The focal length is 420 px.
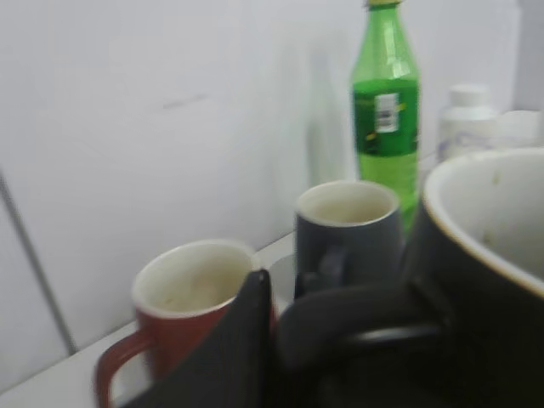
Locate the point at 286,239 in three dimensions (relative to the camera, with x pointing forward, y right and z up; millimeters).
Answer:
(451, 15, -55)

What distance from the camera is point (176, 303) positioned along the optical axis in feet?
0.94

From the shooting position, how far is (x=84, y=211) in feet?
1.03

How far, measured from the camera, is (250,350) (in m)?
0.08

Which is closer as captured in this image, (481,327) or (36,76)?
(481,327)

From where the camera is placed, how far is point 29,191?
0.940 ft

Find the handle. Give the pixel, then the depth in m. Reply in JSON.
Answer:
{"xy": [348, 320], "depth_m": 0.070}

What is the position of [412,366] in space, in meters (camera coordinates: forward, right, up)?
(0.069, 0.023, -0.029)

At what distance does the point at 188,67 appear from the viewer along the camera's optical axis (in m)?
0.34

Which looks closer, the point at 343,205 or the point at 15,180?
the point at 15,180

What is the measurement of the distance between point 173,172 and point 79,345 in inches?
6.17

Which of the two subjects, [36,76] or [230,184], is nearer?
[36,76]

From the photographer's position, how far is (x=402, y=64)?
35.9cm

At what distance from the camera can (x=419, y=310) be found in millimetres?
71

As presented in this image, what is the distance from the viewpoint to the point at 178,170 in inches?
14.04

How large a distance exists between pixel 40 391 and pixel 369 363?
0.32 meters

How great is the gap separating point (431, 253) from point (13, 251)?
298mm

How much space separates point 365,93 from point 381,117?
25mm
